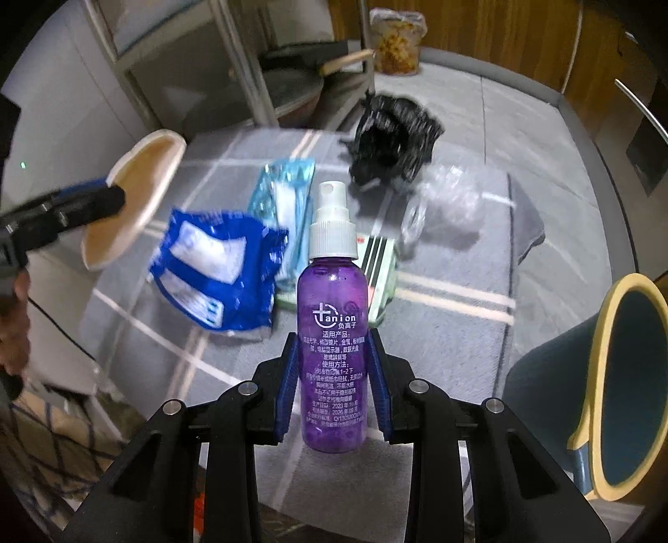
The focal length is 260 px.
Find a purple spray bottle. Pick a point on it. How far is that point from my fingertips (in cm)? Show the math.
Where the fingertips would meet: at (336, 346), depth ≈ 12.9 cm
Purple spray bottle: at (333, 334), depth ≈ 10.0 cm
Ahead = object depth − fingertip depth = 10.0 − 12.9 = -2.9 cm
Right of the fingertips ≈ -0.2 cm
Down from the fingertips ≈ -1.3 cm
Total distance = √(ahead² + right² + down²) = √((-2.9)² + (-0.2)² + (-1.3)²) = 3.2 cm
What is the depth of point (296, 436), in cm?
16.7
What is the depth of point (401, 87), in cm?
78.8
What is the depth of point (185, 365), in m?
0.202
